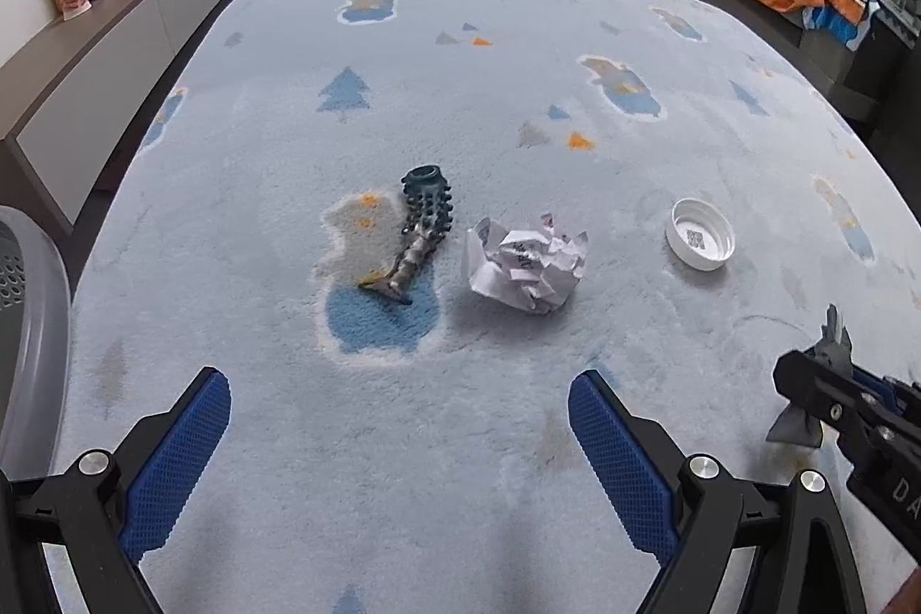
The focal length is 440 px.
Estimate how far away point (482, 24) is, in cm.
34.5
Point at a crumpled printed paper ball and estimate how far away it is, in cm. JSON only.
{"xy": [525, 265], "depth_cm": 16.3}
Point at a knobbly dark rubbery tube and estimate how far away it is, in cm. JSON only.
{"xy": [417, 233], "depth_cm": 18.7}
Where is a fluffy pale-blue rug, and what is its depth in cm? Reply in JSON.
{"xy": [471, 488], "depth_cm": 13.2}
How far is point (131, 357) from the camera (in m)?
0.160
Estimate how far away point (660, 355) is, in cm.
15.9
